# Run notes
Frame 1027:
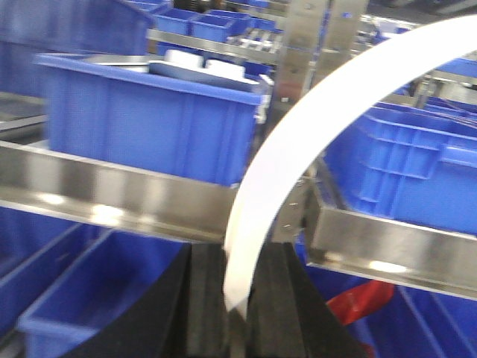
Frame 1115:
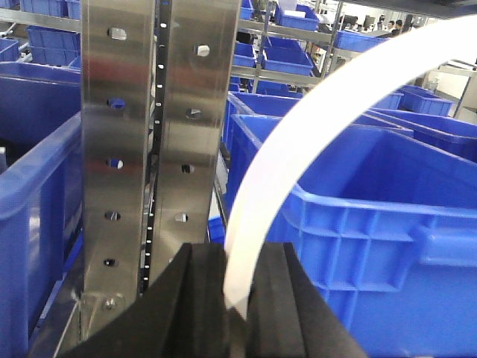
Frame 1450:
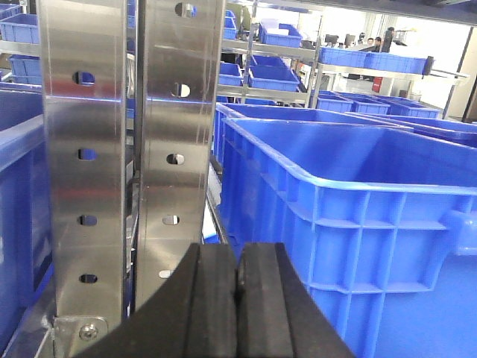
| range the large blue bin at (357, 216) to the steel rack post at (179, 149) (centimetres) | 13.2 |
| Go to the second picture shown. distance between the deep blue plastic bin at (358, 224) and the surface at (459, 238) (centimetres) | 8.2 |
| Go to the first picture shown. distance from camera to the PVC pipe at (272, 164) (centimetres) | 9.8 |
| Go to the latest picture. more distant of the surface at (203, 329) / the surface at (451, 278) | surface at (451, 278) |
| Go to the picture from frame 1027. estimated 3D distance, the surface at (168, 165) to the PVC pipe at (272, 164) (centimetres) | 50.0 |
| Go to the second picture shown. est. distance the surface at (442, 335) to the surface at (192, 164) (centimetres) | 29.5 |
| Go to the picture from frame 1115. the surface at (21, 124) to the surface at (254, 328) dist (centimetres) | 72.5 |
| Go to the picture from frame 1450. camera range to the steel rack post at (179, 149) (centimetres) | 26.0 |
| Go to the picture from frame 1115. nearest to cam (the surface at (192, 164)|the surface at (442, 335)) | surface at (192, 164) |
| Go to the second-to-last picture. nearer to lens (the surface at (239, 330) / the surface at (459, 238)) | surface at (239, 330) |
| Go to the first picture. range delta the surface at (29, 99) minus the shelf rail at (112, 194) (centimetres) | 31.8 |
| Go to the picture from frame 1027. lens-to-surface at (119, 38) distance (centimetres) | 96.7 |
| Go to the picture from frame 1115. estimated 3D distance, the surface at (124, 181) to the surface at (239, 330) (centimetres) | 23.1 |
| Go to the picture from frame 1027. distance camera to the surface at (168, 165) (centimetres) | 58.6 |
